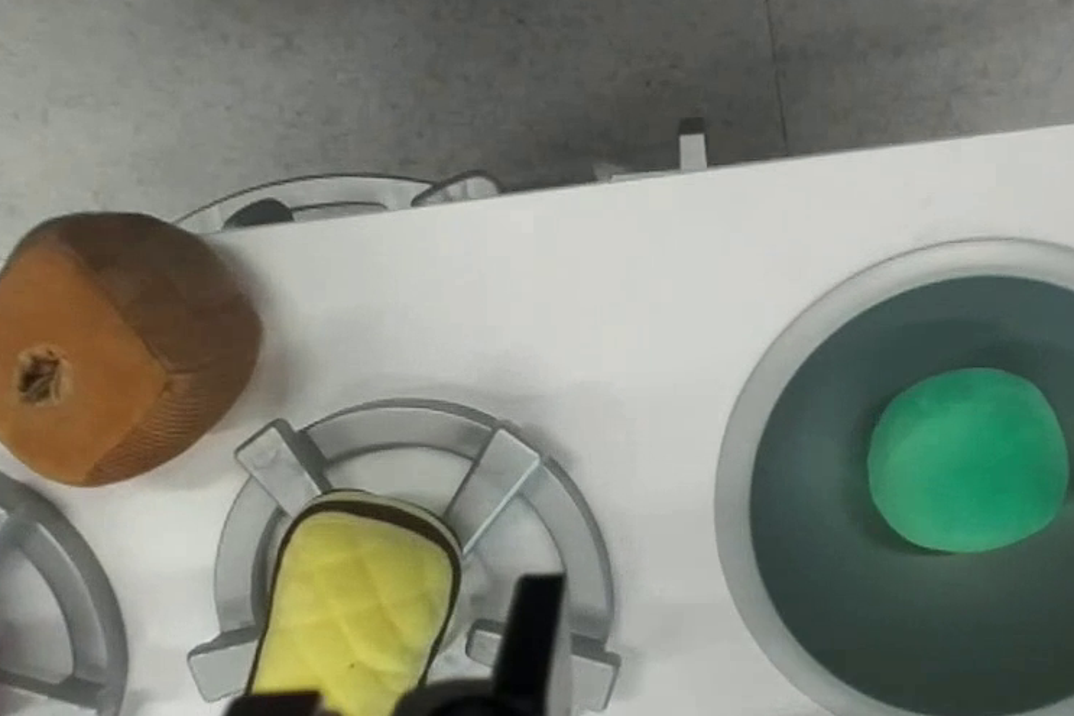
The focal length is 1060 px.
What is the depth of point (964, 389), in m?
0.34
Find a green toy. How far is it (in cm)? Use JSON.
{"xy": [969, 460], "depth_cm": 34.7}
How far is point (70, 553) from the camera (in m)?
0.36
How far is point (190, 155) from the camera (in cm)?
88.1
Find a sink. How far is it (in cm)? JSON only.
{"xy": [976, 635], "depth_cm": 36.0}
